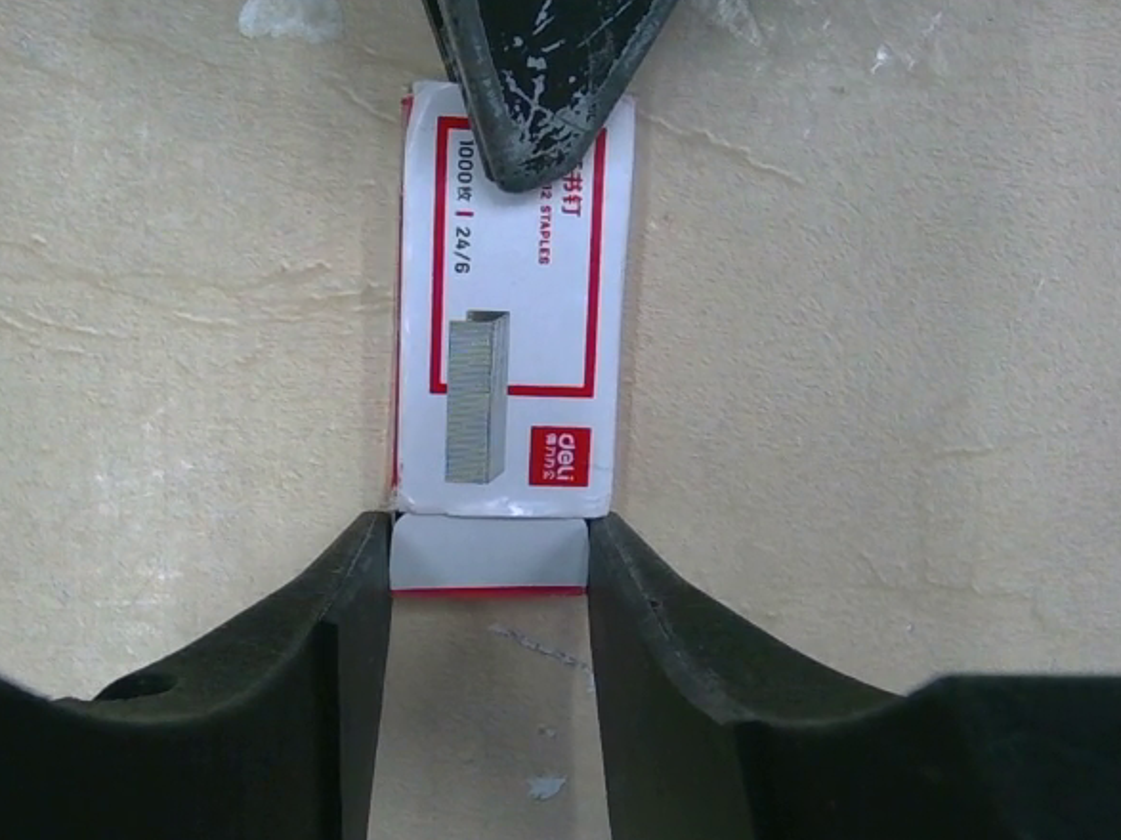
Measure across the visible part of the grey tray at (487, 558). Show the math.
True size: about 1.3 cm
Edge pixels: (488, 518), (488, 590)
Apparent size = 590 - 518 = 72 px
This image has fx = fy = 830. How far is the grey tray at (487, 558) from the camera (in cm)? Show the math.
Distance = focal length * true size / apparent size = 830 * 1.3 / 72 = 15.0 cm
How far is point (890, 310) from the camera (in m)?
0.154
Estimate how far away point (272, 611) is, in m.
0.096
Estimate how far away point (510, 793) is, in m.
0.162
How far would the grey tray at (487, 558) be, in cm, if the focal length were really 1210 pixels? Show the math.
Distance = focal length * true size / apparent size = 1210 * 1.3 / 72 = 21.8 cm
